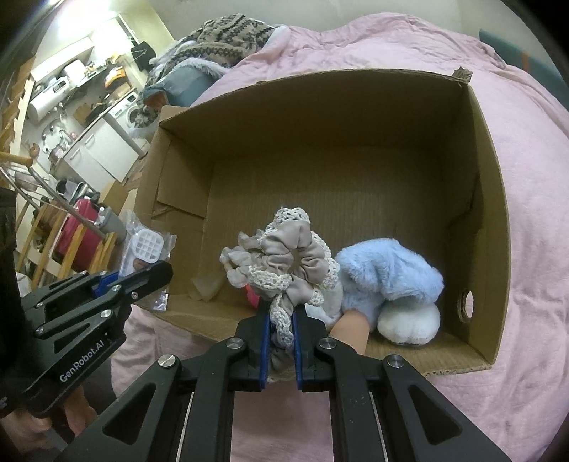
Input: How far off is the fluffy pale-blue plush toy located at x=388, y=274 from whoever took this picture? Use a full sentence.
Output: Measured from the camera, the fluffy pale-blue plush toy located at x=388, y=274 is 119 mm away.
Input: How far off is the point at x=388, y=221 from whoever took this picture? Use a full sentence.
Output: Measured from the camera, the point at x=388, y=221 is 184 mm away.
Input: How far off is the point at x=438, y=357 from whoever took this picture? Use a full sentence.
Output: Measured from the camera, the point at x=438, y=357 is 91 mm away.
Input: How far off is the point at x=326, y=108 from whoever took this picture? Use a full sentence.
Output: Measured from the camera, the point at x=326, y=108 is 150 mm away.
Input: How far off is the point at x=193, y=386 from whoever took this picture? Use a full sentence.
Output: Measured from the camera, the point at x=193, y=386 is 61 mm away.
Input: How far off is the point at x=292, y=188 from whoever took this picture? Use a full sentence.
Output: Measured from the camera, the point at x=292, y=188 is 223 mm away.
